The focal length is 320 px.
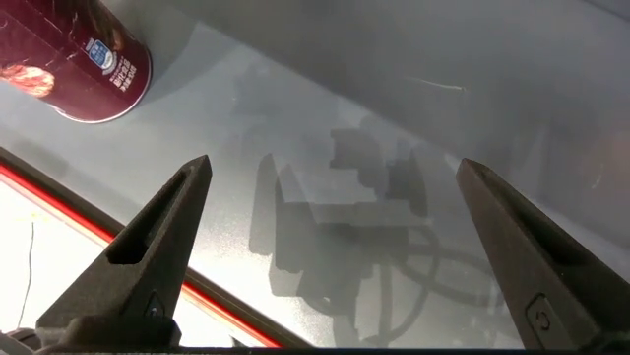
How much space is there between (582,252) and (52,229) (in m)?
0.27

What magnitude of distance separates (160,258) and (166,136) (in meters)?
0.16

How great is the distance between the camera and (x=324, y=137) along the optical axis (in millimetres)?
223

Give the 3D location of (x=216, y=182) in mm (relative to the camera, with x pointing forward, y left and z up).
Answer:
(214, 66, -3)

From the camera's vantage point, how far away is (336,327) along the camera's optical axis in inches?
7.55

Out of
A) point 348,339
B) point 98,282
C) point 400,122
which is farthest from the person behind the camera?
point 400,122

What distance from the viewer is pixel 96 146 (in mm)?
219

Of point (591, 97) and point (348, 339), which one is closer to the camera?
point (348, 339)

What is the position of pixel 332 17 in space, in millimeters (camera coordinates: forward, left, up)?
(247, -14, 125)

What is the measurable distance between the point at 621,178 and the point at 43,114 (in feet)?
1.32

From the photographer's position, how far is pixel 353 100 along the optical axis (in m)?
0.23

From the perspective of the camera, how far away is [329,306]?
195 millimetres

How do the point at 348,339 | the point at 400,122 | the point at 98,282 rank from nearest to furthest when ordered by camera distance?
the point at 98,282 < the point at 348,339 < the point at 400,122

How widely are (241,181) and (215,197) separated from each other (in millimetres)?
20

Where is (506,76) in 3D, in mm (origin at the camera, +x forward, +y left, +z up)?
(235, -142, 76)

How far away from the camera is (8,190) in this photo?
0.21 meters

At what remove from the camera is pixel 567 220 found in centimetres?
20.9

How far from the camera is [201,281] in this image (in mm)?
198

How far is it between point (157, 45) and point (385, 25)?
17.5cm

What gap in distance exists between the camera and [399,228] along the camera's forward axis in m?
0.21

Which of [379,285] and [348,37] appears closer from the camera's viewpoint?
[379,285]

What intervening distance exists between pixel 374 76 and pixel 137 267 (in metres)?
0.21
